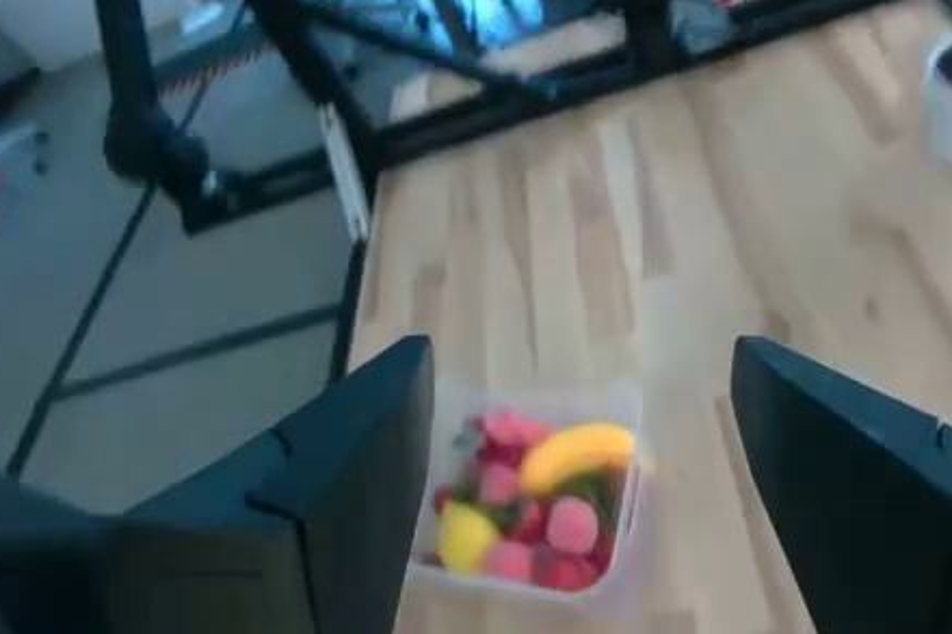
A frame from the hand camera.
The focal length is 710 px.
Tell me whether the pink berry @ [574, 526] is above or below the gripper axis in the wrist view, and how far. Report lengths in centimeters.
25.8cm down.
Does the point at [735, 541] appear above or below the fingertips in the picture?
Below.
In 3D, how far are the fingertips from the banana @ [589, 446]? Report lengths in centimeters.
Approximately 39.2cm.
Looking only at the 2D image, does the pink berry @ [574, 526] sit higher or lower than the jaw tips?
Lower.
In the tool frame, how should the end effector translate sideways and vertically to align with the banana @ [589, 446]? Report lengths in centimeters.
2.4cm right and 24.1cm down.
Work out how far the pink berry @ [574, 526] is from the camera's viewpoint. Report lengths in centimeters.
Approximately 43.3cm.
